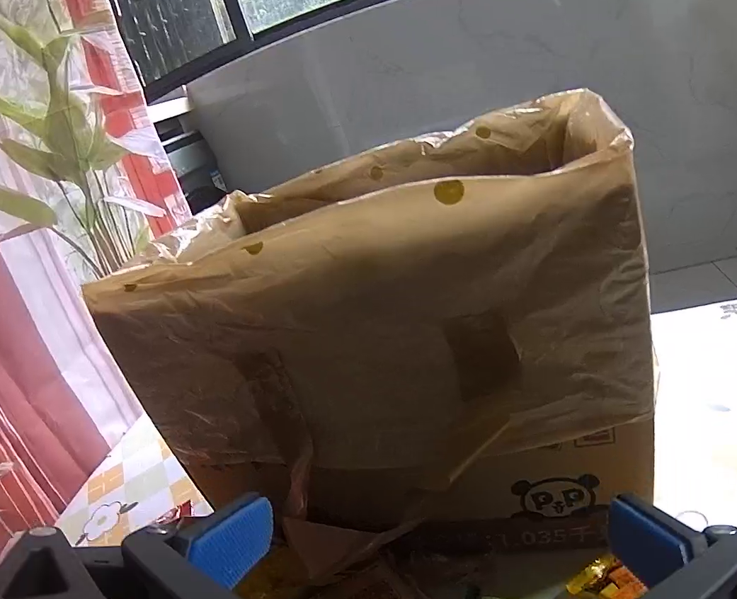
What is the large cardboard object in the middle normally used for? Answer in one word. Storage
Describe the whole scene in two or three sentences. A cardboard box with a thin plastic bag folded over its rim stands on a patterned tabletop, with shiny wrapped items in front of it. Two blue-padded gripper fingers reach in from the bottom corners. Behind are a grey wall, a window, and a red and white curtain beside a leafy plant.
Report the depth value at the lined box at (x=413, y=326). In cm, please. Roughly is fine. Roughly 22 cm from the viewpoint.
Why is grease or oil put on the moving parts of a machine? It reduces friction and wear between the parts.
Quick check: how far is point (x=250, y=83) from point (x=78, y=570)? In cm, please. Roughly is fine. That's roughly 156 cm.
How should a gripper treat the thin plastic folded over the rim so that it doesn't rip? Grip gently, without tugging
